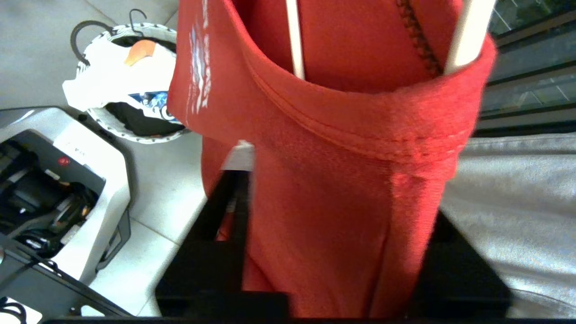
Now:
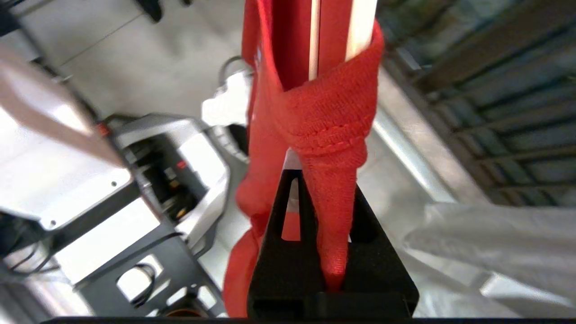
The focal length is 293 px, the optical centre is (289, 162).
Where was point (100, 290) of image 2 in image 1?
out of view
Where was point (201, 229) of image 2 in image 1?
[112, 223]
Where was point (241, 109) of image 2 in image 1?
[115, 85]
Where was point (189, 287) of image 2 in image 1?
[70, 311]
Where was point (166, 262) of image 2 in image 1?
[30, 297]
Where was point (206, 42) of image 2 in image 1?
[53, 3]
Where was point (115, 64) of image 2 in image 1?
out of view
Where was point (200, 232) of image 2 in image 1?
[112, 227]
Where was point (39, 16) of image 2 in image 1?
out of view
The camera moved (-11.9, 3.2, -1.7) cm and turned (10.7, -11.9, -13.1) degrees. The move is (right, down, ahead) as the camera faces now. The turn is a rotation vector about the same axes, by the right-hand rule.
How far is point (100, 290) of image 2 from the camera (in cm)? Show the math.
Match in image 1: out of view, so can't triangulate
Estimated depth ≈ 41.8 cm
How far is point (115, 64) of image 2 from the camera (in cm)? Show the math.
Match in image 1: out of view, so can't triangulate
Estimated depth ≈ 135.0 cm
